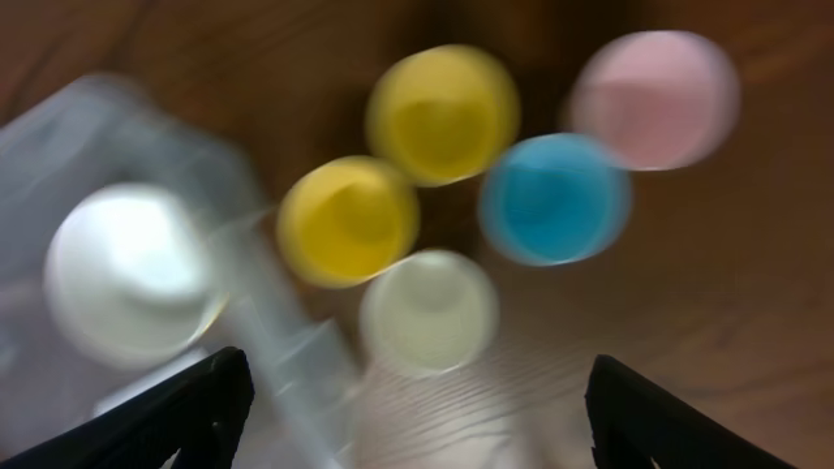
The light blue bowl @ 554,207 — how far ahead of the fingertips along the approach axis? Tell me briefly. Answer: Approx. 18.2 cm.
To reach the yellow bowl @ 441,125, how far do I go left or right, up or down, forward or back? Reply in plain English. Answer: 1.6 cm to the right, 2.1 cm up and 20.3 cm forward in the gripper frame.
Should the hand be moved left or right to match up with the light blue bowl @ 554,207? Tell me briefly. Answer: Right, no doubt.
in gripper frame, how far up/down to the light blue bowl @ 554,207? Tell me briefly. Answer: You'd move 2.7 cm down.
